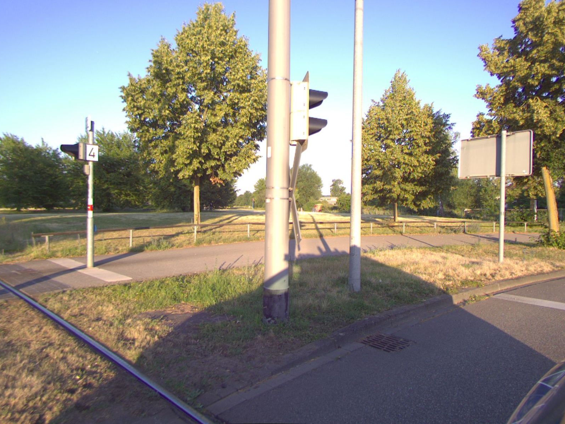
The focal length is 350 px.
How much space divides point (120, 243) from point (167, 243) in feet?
5.49

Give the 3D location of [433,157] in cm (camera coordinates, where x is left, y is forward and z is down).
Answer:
(-791, 1875, -278)

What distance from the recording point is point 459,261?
8982 mm

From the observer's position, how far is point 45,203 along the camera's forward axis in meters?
38.4

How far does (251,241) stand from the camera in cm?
1328

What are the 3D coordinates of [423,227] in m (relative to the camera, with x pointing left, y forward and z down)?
(-8.67, 22.05, 0.93)

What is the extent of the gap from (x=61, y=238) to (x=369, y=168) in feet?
55.4

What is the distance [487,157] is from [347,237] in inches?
266

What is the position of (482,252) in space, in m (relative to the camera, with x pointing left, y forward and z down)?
(-6.71, 12.09, 1.31)

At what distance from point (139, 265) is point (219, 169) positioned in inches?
299

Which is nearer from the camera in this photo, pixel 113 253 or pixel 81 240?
pixel 113 253

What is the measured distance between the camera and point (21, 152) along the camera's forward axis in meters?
37.5

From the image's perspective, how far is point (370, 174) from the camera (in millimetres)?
20697

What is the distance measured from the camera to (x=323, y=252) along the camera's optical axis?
11164 millimetres

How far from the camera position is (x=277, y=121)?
4.44m

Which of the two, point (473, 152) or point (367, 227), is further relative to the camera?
point (367, 227)

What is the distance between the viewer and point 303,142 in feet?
14.2

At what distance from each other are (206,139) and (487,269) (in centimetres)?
1076

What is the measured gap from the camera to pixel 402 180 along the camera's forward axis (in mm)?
22173

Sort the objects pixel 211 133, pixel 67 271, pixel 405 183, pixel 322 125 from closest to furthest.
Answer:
pixel 322 125 < pixel 67 271 < pixel 211 133 < pixel 405 183

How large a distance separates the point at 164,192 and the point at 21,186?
14.8 meters

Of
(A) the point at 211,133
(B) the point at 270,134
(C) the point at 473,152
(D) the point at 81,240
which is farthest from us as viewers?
(A) the point at 211,133

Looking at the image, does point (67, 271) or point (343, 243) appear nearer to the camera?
point (67, 271)
